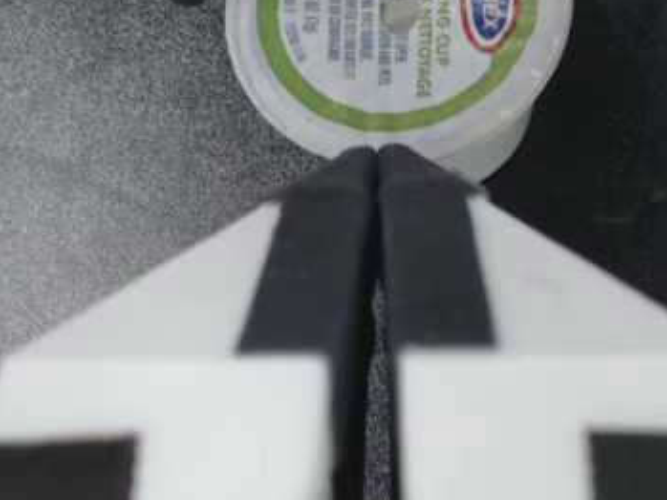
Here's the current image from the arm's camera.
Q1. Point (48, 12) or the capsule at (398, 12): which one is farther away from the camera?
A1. Point (48, 12).

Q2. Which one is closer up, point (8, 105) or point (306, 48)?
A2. Point (306, 48).

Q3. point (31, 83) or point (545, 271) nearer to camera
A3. Point (545, 271).

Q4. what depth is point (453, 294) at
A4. 3.2 inches.

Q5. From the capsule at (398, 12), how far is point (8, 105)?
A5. 3.6 inches.

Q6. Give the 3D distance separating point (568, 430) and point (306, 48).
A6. 4.5 inches.

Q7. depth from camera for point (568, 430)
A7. 2.6 inches.

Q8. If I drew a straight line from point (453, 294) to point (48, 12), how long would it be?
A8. 6.7 inches.

